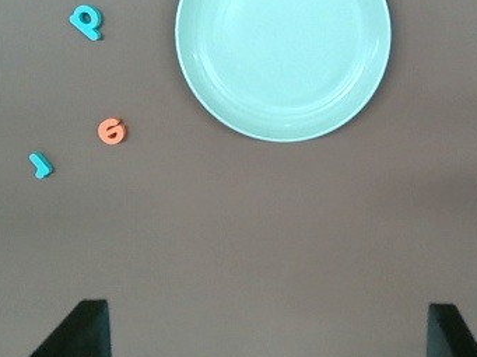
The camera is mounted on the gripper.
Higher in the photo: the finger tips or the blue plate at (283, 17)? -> the blue plate at (283, 17)
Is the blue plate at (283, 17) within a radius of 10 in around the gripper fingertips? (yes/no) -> no
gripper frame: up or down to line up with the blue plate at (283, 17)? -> up
